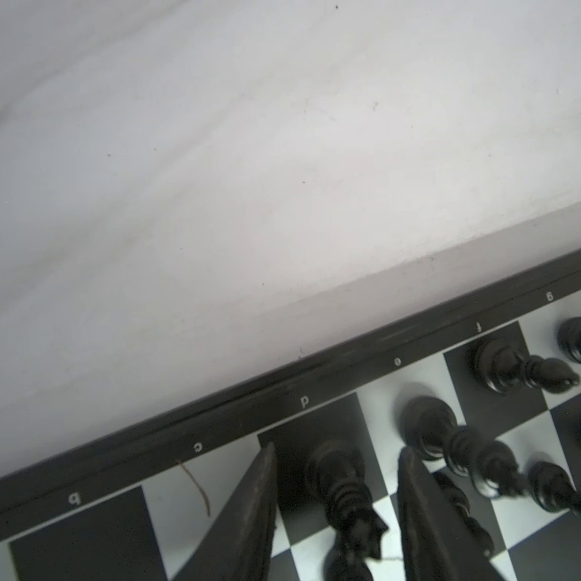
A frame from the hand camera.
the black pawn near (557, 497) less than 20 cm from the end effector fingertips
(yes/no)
Yes.
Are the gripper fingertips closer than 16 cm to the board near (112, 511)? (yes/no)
Yes.
